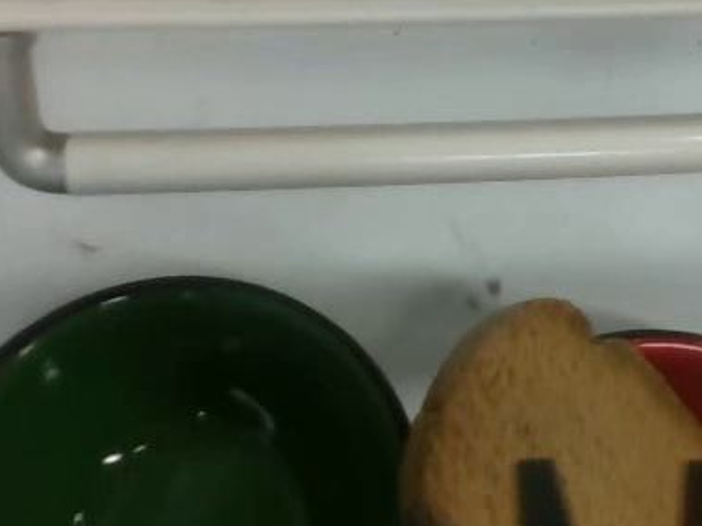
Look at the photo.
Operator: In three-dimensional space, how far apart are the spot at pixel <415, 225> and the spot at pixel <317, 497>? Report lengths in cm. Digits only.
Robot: 12.7
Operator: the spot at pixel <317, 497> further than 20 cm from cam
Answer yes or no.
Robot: yes
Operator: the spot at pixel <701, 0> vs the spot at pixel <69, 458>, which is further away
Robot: spot at pixel <69, 458>
